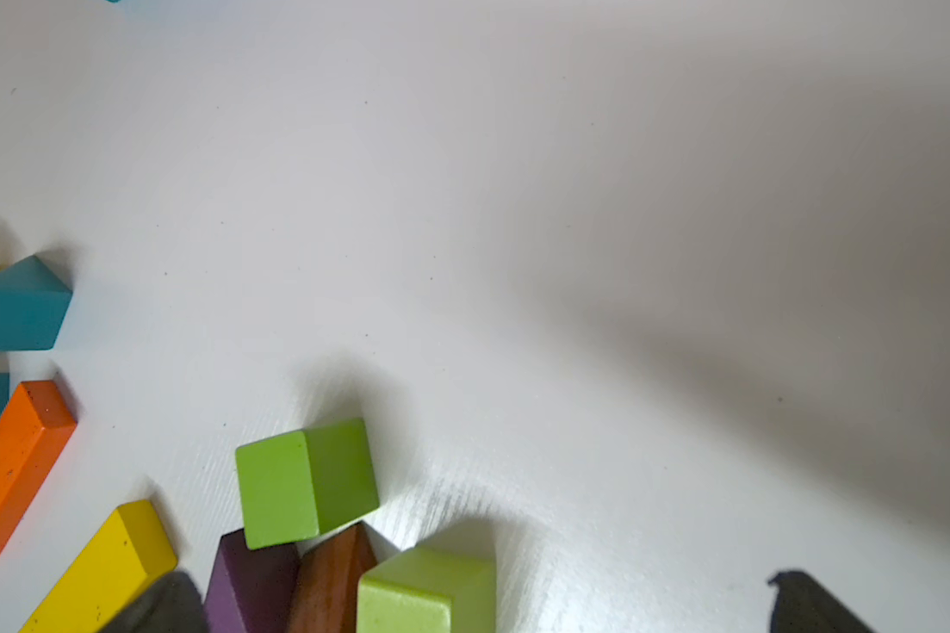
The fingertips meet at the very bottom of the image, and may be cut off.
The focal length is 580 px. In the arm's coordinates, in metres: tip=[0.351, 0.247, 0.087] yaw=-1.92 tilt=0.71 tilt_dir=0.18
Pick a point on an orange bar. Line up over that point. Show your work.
Orange bar: pixel (34, 428)
Spot straight below the gripper: (580, 508)
Error right in the picture ≈ -0.235 m
Error up in the picture ≈ 0.012 m
Picture right, in the arm's axes = (cos(yaw), sin(yaw)) = (cos(-1.92), sin(-1.92)) = (-0.342, -0.940)
Picture up, in the arm's axes = (-sin(yaw), cos(yaw)) = (0.940, -0.342)
Move = error right * picture right + error up * picture up = -0.235 * (-0.342, -0.940) + 0.012 * (0.940, -0.342) = (0.092, 0.217) m
New position = tip + move = (0.351, 0.247) + (0.092, 0.217) = (0.443, 0.464) m
Distance to move = sqrt(0.092^2 + 0.217^2) = 0.236 m
Lined up to begin with (within 0.02 m)? 0.236 >= 0.02, so no
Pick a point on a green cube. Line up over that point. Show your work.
Green cube: pixel (304, 471)
Spot straight below the gripper: (580, 508)
Error right in the picture ≈ -0.076 m
Error up in the picture ≈ 0.009 m
Picture right, in the arm's axes = (cos(yaw), sin(yaw)) = (cos(-1.92), sin(-1.92)) = (-0.342, -0.940)
Picture up, in the arm's axes = (-sin(yaw), cos(yaw)) = (0.940, -0.342)
Move = error right * picture right + error up * picture up = -0.076 * (-0.342, -0.940) + 0.009 * (0.940, -0.342) = (0.034, 0.068) m
New position = tip + move = (0.351, 0.247) + (0.034, 0.068) = (0.385, 0.315) m
Distance to move = sqrt(0.034^2 + 0.068^2) = 0.076 m
Lined up to begin with (within 0.02 m)? 0.076 >= 0.02, so no
